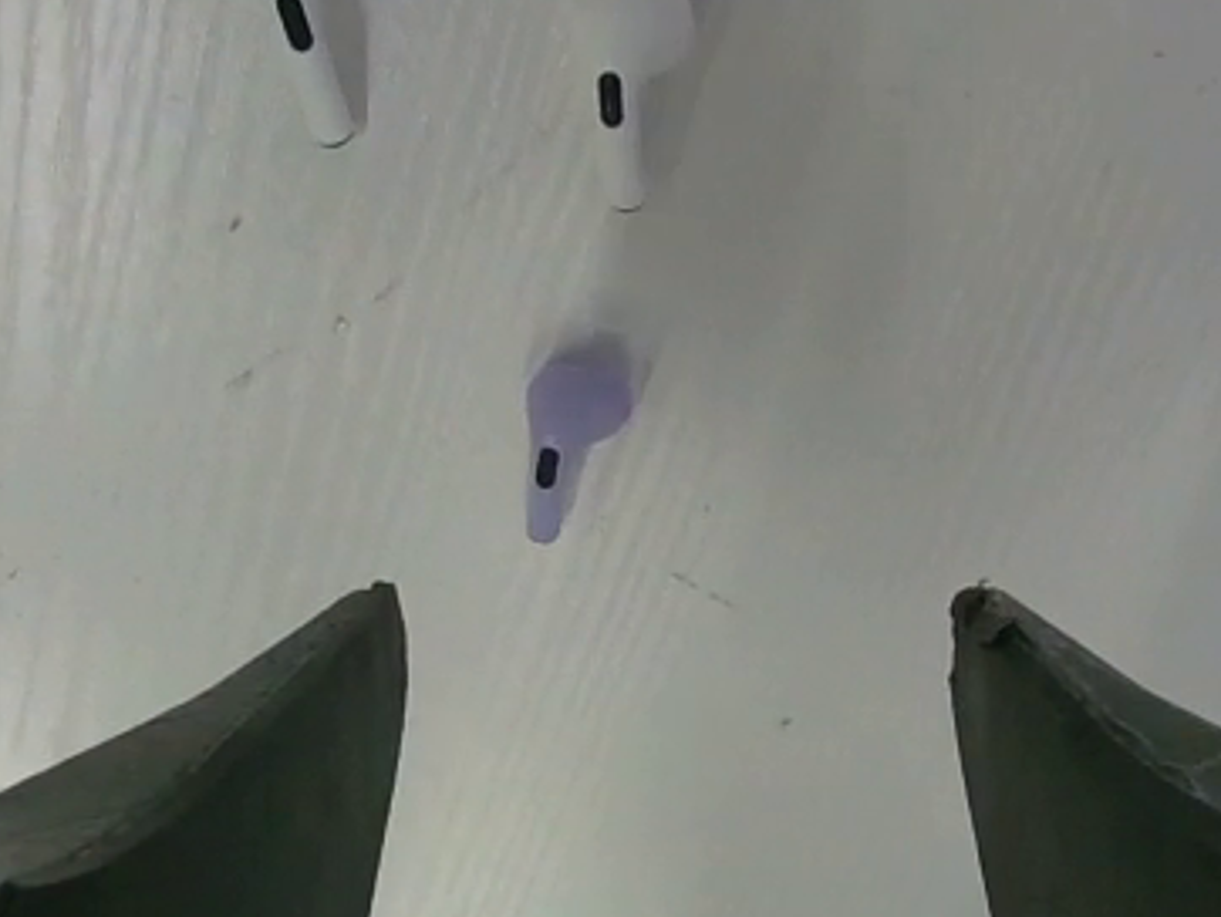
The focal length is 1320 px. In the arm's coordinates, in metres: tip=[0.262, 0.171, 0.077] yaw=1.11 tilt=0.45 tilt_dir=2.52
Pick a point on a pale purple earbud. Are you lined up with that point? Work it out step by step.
Pale purple earbud: at (585, 386)
Spot straight below the gripper: (647, 388)
Gap right in the picture ≈ -0.010 m
Gap up in the picture ≈ 0.002 m
Picture right, in the arm's axes = (cos(yaw), sin(yaw)) = (cos(1.11), sin(1.11)) = (0.445, 0.896)
Picture up, in the arm's axes = (-sin(yaw), cos(yaw)) = (-0.896, 0.445)
Move = gap right × picture right + gap up × picture up = -0.010 × (0.445, 0.896) + 0.002 × (-0.896, 0.445) = (-0.006, -0.008) m
Target = tip + move = (0.262, 0.171) + (-0.006, -0.008) = (0.256, 0.163) m
Length of the move = √((-0.006)² + (-0.008)²) = 0.010 m
Lined up (within 0.02 m)? 0.010 < 0.02, so yes
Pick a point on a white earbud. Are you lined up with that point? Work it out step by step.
White earbud: at (639, 21)
Spot straight below the gripper: (647, 388)
Gap right in the picture ≈ 0.000 m
Gap up in the picture ≈ 0.057 m
Picture right, in the arm's axes = (cos(yaw), sin(yaw)) = (cos(1.11), sin(1.11)) = (0.445, 0.896)
Picture up, in the arm's axes = (-sin(yaw), cos(yaw)) = (-0.896, 0.445)
Move = gap right × picture right + gap up × picture up = 0.000 × (0.445, 0.896) + 0.057 × (-0.896, 0.445) = (-0.051, 0.025) m
Target = tip + move = (0.262, 0.171) + (-0.051, 0.025) = (0.211, 0.196) m
Length of the move = √((-0.051)² + 0.025²) = 0.057 m
Lined up (within 0.02 m)? 0.057 ≥ 0.02, so no
